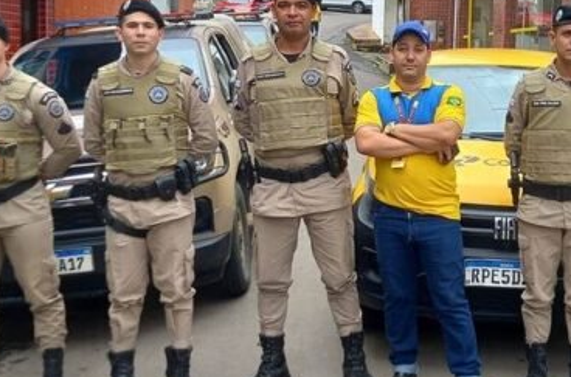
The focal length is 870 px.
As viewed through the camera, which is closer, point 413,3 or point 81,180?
point 81,180

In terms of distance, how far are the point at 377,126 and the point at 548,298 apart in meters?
1.13

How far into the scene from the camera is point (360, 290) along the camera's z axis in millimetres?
4551

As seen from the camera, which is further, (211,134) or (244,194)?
(244,194)

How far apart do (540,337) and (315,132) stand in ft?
4.64

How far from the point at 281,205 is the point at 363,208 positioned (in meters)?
0.70

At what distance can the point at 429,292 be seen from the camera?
408cm

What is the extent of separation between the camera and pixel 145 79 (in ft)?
13.4

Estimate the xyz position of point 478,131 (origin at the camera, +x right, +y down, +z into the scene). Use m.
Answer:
(1.17, -0.35, 5.14)

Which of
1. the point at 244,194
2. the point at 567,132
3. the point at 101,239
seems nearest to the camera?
the point at 567,132

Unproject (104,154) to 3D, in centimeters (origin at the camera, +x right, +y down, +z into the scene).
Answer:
(-82, -16, 413)

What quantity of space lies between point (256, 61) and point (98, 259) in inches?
56.7

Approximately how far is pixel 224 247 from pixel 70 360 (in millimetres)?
1000

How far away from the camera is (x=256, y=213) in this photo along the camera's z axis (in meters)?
4.18

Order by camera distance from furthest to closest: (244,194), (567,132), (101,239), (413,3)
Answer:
(413,3)
(244,194)
(101,239)
(567,132)

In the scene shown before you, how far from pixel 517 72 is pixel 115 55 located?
2.83 meters

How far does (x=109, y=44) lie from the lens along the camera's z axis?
6369 mm

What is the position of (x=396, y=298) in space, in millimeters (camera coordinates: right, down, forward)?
(517, 509, 4015)

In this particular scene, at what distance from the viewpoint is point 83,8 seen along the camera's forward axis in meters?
14.4

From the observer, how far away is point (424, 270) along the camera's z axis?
12.9 ft

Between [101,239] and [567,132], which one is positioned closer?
[567,132]

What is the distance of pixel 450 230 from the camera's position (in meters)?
3.83

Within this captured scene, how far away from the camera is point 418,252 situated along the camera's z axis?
12.9ft
